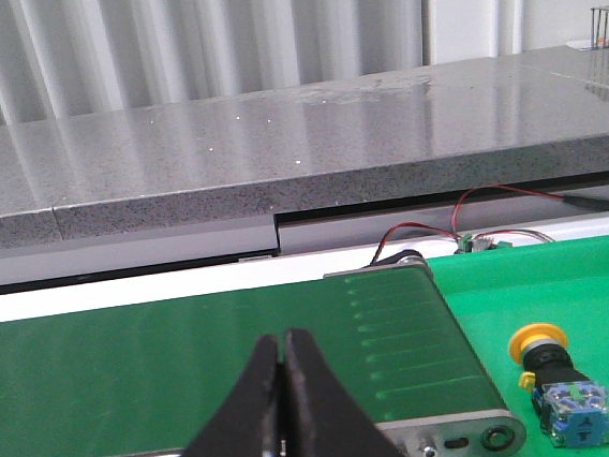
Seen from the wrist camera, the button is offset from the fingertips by 16.8 cm right.
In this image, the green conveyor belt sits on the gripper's left.
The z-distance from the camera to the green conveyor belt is 32.5 cm.
